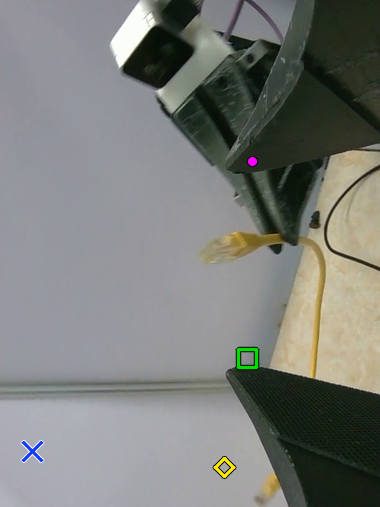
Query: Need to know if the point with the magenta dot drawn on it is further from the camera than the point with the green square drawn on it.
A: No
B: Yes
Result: A
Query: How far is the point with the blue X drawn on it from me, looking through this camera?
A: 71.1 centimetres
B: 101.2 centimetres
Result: A
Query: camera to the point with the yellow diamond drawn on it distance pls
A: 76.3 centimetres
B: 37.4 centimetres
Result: A
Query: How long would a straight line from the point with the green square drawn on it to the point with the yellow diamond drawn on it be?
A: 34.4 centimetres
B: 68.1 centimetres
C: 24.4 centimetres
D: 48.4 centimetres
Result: A
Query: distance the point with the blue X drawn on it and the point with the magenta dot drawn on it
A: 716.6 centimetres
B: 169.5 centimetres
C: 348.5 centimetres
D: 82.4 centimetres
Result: D
